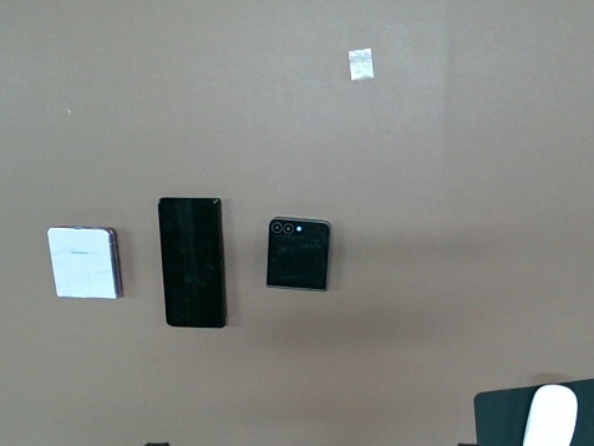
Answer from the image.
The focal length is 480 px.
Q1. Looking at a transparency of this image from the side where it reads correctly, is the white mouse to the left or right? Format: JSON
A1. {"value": "right"}

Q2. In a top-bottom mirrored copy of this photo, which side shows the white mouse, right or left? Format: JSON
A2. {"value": "right"}

